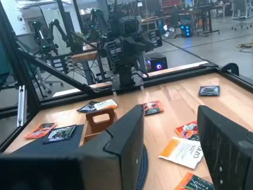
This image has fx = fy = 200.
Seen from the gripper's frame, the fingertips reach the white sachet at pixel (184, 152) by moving 0.05 meters to the right, 0.21 meters down and 0.22 meters forward.
